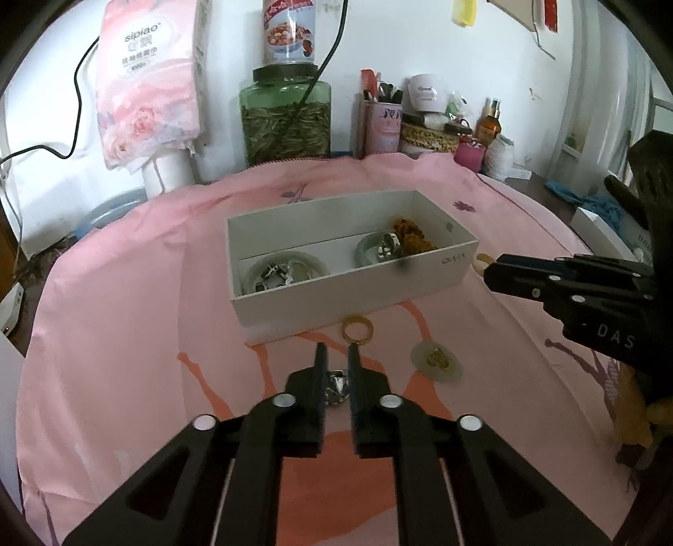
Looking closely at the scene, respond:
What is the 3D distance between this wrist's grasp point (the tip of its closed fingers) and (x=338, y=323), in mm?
51

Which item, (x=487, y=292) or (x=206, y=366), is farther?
(x=487, y=292)

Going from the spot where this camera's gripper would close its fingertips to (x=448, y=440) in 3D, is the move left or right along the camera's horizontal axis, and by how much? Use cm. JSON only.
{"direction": "right", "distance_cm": 3.5}

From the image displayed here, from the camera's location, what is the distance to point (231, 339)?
0.545 feet

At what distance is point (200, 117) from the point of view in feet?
0.720

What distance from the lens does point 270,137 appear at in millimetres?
278

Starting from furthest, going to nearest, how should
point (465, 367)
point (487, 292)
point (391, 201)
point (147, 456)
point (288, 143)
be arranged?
1. point (288, 143)
2. point (391, 201)
3. point (487, 292)
4. point (465, 367)
5. point (147, 456)

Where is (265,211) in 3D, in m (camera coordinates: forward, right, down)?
(0.201, -0.059, -0.061)

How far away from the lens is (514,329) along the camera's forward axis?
0.176m

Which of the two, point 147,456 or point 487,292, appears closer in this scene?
point 147,456

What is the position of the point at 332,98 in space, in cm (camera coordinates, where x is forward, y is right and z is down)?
(33.6, -0.7, -30.1)

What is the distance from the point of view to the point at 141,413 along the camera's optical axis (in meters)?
0.117

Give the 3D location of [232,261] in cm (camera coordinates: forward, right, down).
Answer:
(16.4, -7.1, -1.6)

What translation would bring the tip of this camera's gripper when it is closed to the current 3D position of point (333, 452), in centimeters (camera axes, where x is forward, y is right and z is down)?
(-1.2, -0.2, 5.6)

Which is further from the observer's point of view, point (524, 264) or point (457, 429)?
point (524, 264)

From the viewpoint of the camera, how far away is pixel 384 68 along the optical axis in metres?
0.314

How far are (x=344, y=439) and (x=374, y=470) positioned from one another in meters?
0.025

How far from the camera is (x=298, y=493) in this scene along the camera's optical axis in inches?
3.94

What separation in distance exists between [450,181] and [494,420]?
1.183ft

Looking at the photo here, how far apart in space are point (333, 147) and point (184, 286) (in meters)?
0.339

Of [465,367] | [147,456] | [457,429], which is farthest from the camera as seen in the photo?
[465,367]

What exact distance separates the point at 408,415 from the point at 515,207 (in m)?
0.411

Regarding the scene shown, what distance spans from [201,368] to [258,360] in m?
0.040

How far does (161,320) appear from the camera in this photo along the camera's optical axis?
170mm

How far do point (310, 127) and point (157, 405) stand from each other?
328 millimetres

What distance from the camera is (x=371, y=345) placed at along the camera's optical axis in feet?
0.556

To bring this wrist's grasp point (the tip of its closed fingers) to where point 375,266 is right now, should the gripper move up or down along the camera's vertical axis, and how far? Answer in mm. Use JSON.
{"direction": "up", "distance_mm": 46}
